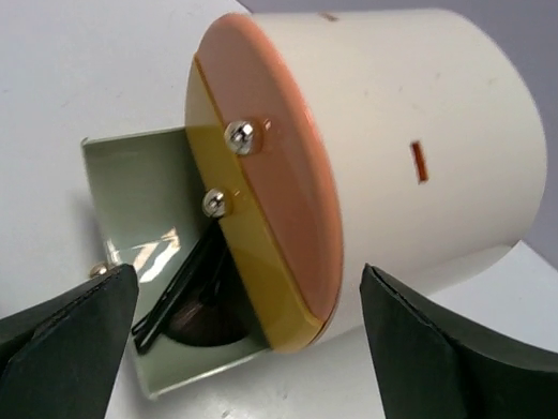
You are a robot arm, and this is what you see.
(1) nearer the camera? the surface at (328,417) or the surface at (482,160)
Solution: surface at (482,160)
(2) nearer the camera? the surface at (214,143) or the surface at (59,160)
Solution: surface at (214,143)
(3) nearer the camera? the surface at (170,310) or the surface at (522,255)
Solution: surface at (170,310)
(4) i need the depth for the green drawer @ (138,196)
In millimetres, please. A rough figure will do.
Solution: 389
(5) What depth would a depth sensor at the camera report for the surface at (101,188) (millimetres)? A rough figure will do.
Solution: 363
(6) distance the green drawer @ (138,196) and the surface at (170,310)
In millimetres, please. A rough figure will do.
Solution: 111
